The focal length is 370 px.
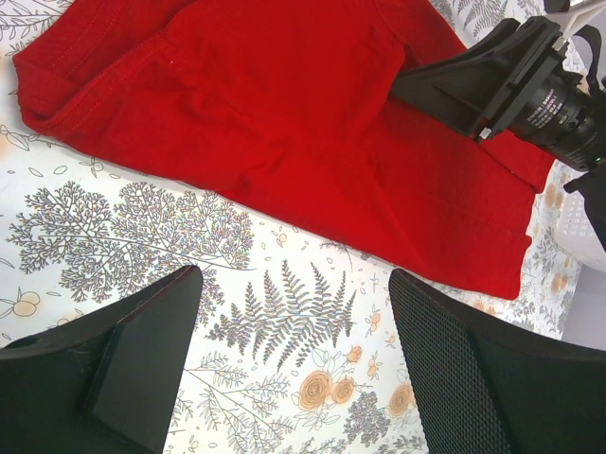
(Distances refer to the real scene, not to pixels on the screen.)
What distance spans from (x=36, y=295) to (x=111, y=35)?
0.522 ft

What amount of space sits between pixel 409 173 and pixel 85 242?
0.306 meters

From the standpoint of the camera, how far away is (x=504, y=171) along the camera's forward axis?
50.6cm

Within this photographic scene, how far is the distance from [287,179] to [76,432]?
0.785ft

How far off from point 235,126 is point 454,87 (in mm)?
194

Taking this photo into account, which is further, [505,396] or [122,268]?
[122,268]

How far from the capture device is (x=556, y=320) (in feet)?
2.345

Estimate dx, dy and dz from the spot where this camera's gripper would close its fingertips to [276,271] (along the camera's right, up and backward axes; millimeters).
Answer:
(-14, -17, -165)

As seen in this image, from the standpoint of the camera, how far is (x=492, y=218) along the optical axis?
1.662 ft

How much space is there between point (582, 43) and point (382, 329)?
0.599 meters

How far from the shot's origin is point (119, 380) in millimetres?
84

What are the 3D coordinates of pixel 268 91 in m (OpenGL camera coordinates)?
(-0.020, 0.101, -0.270)

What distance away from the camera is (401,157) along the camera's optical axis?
380 mm

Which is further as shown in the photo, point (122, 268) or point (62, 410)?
point (122, 268)

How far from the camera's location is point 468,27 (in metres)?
0.421

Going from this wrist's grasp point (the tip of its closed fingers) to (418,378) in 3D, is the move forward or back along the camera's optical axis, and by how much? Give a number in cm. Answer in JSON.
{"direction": "back", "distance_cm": 3.5}

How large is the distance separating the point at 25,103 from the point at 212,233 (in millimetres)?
135

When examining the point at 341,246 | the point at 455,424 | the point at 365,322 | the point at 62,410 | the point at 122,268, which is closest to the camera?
the point at 62,410

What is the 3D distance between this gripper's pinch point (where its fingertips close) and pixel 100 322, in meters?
0.076

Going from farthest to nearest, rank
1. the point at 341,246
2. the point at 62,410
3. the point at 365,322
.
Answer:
1. the point at 365,322
2. the point at 341,246
3. the point at 62,410

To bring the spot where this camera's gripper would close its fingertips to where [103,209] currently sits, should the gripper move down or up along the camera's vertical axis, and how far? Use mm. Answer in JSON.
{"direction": "up", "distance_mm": 31}

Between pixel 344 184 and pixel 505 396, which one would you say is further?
pixel 344 184

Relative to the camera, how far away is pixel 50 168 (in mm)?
212

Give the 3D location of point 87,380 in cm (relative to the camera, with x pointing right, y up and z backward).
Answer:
(-4.0, -2.9, -7.1)

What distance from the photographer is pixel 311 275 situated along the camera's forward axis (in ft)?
1.107

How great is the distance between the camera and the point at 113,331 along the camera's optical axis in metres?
0.083

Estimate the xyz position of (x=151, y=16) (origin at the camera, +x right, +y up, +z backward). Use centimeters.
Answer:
(-8.6, 12.9, -22.1)
